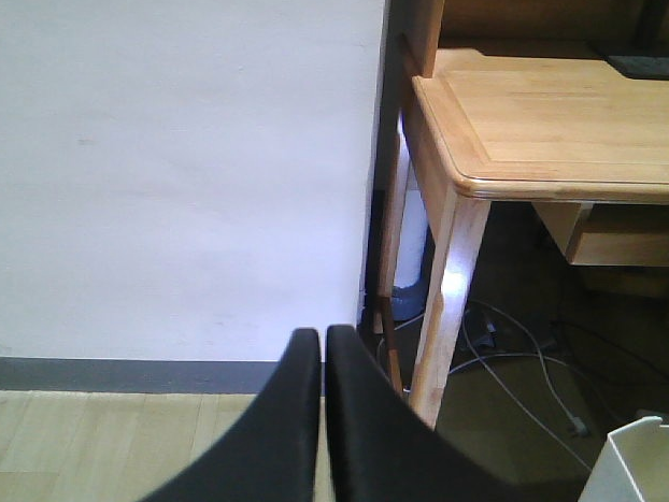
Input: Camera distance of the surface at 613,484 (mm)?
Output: About 632 millimeters from the camera.
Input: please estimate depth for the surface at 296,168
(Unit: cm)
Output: I'd say 86.1 centimeters.
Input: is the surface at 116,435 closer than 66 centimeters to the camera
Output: No
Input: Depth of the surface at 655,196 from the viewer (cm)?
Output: It's about 55.0 centimeters away.
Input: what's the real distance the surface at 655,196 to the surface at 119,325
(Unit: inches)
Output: roughly 37.0 inches
